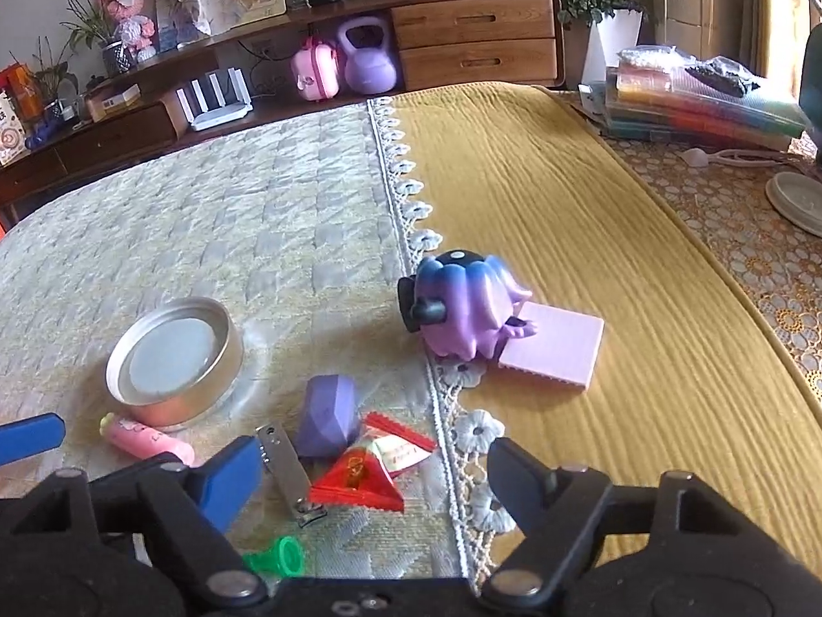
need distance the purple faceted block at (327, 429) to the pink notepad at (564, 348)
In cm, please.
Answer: 10.8
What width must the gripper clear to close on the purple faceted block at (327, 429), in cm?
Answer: 2.4
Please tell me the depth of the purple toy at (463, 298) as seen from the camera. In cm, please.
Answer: 18.8
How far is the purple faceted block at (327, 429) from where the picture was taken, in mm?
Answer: 192
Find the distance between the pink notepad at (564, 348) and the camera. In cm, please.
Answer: 20.1
